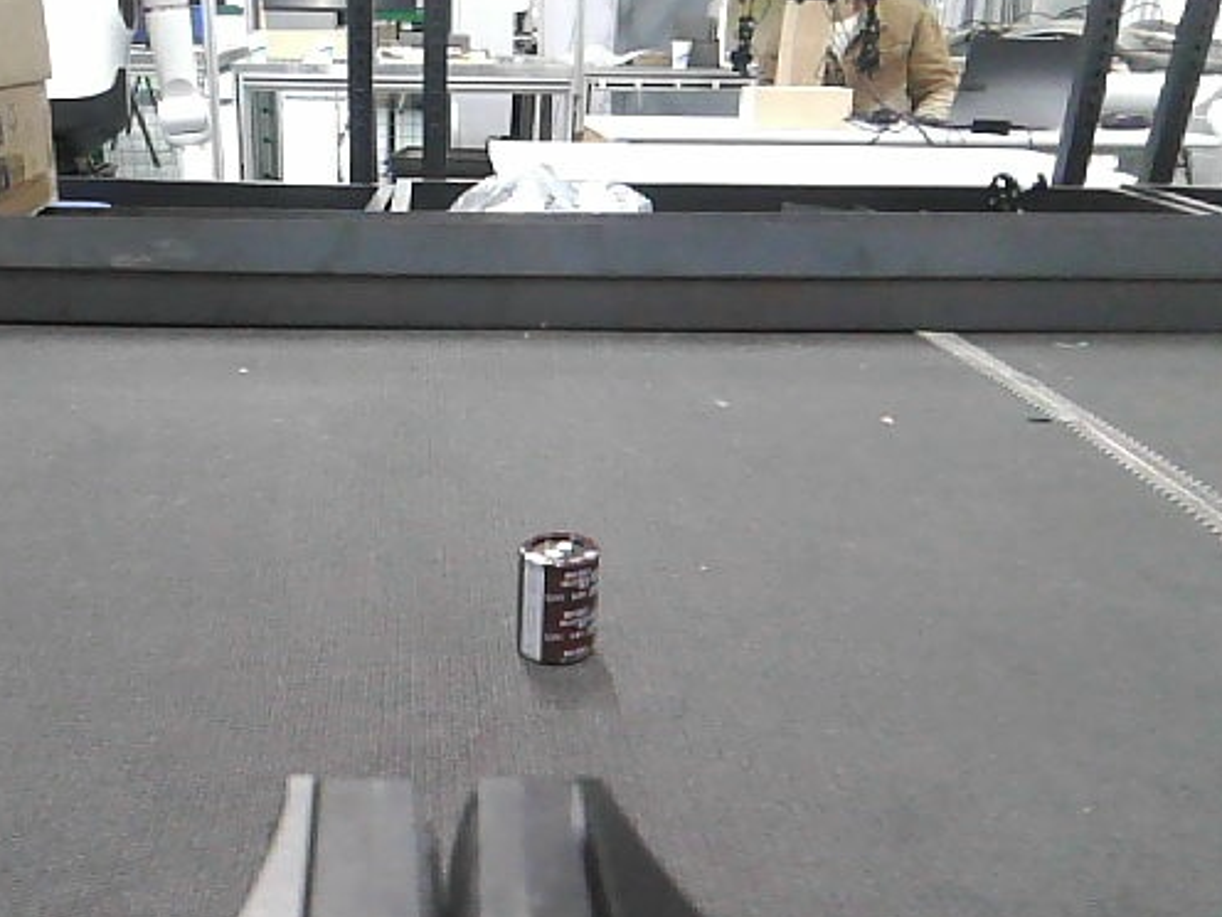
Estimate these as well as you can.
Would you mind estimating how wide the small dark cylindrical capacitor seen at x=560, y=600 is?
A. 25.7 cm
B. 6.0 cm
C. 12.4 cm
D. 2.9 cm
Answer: D. 2.9 cm
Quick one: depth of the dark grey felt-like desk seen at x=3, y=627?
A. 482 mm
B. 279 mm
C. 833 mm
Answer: A. 482 mm
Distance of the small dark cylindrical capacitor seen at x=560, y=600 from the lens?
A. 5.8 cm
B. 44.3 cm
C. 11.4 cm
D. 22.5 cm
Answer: B. 44.3 cm
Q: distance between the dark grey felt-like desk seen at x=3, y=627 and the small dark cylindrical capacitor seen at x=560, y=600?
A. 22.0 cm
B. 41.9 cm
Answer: A. 22.0 cm
